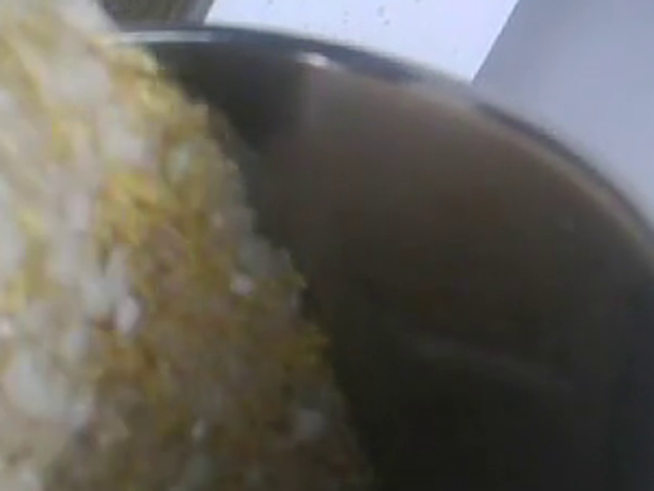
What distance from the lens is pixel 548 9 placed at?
1.077 metres

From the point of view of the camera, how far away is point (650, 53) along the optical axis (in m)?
1.039

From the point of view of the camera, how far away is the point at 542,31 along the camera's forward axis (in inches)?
42.18

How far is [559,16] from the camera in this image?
42.21 inches
